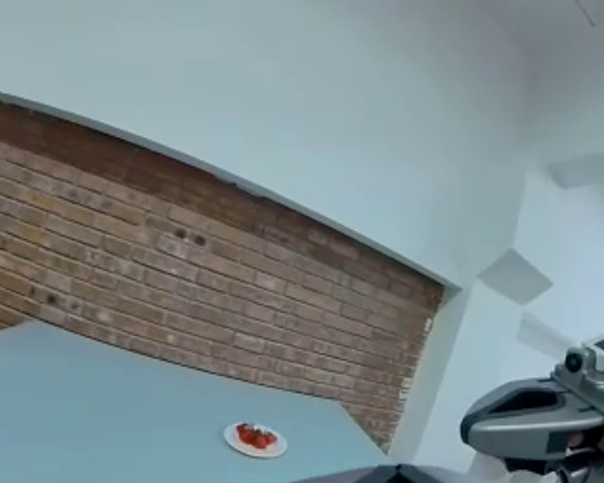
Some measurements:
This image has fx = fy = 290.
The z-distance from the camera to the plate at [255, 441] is 57 cm.
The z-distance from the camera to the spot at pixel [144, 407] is 60 cm.
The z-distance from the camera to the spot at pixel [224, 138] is 96 cm.
